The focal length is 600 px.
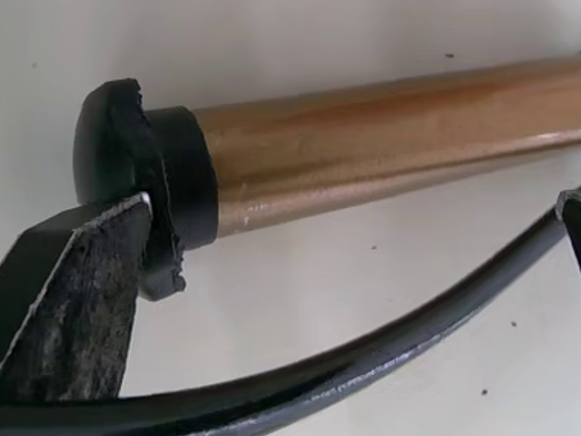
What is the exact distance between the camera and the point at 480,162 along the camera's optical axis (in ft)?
0.495

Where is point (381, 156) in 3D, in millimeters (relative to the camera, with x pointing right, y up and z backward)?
(21, 14, -137)

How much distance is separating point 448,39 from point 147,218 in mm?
123

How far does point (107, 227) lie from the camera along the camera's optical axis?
8.1 cm

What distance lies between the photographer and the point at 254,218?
0.127 m

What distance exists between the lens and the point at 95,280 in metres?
0.077

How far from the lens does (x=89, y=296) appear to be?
75 mm

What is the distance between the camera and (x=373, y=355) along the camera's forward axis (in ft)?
0.318

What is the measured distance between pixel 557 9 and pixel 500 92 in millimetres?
72

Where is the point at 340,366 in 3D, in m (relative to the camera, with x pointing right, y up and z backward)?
(0.007, -0.022, -0.089)

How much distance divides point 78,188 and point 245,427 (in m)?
0.064

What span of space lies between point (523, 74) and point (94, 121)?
0.112 m

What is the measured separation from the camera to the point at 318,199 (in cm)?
13.3

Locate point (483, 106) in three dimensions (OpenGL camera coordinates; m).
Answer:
(0.049, 0.028, -0.147)

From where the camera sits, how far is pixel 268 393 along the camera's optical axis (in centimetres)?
7.6

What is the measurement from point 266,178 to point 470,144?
0.181ft

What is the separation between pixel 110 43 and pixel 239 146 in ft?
0.160

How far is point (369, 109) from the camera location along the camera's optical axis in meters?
0.137
